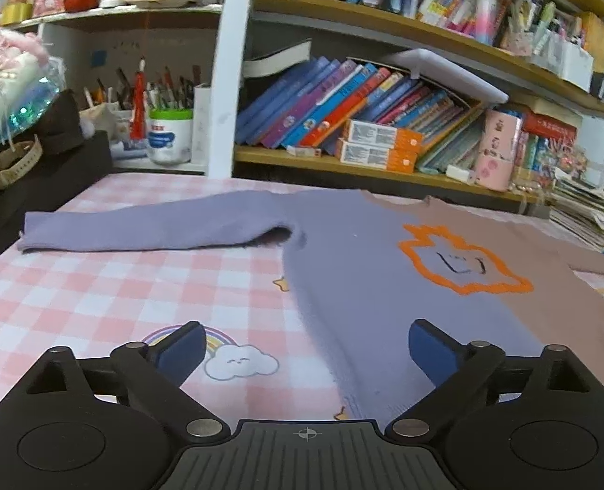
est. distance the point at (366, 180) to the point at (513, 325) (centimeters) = 45.2
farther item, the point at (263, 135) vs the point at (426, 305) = point at (263, 135)
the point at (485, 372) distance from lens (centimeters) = 7.7
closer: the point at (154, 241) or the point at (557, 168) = point at (154, 241)
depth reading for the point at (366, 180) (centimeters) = 66.4
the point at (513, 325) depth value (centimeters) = 25.9
